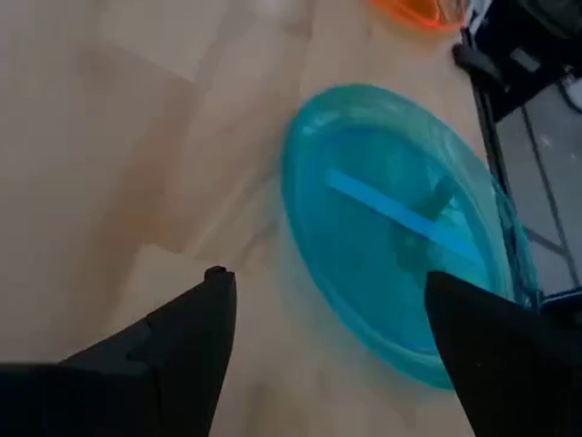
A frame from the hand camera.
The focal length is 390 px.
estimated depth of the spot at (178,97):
15.4 centimeters
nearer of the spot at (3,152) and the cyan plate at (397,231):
the spot at (3,152)
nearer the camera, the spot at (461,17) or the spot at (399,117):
the spot at (399,117)
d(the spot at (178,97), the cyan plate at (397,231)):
11.3 centimeters
